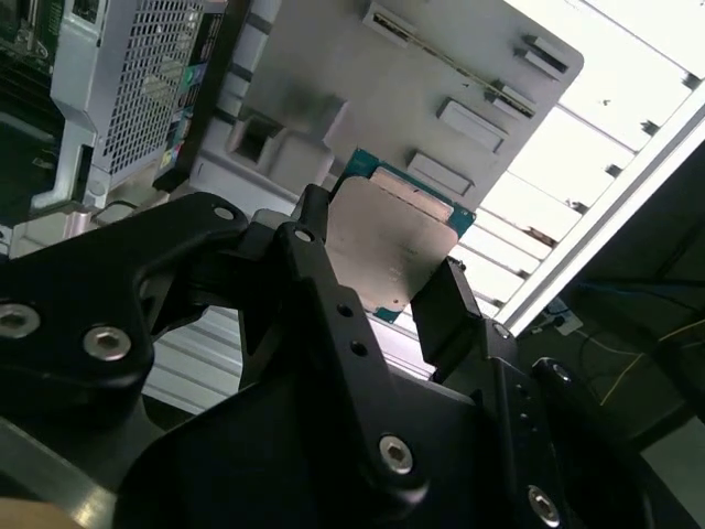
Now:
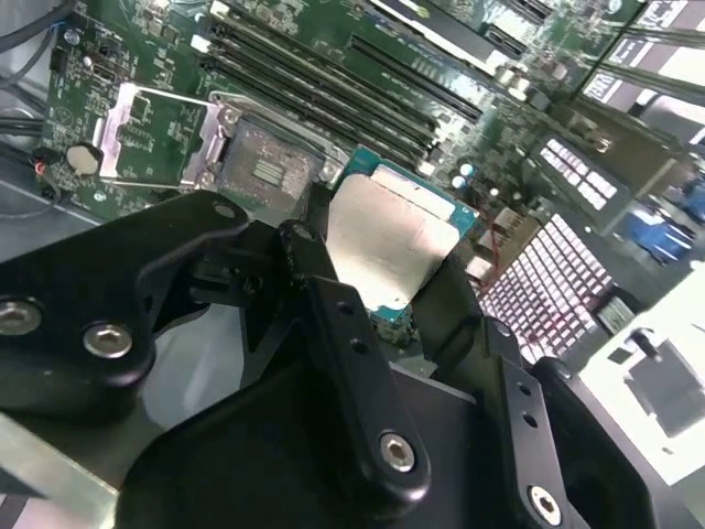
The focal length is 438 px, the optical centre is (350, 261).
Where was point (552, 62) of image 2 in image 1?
out of view
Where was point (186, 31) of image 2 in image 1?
out of view
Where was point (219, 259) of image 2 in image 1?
on the gripper
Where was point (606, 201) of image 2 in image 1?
out of view
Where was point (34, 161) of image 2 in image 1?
out of view
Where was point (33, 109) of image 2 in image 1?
out of view
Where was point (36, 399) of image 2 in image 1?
on the gripper
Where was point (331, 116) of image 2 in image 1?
out of view
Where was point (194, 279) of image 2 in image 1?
on the gripper
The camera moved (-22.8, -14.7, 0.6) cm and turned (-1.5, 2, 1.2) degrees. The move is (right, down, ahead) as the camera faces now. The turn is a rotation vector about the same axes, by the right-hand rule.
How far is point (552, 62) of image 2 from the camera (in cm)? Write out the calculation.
Same point in image 1: out of view, so can't triangulate
Depth by eye: about 25.2 cm
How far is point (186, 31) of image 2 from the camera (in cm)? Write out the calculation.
Same point in image 1: out of view, so can't triangulate
Depth by eye: about 25.1 cm
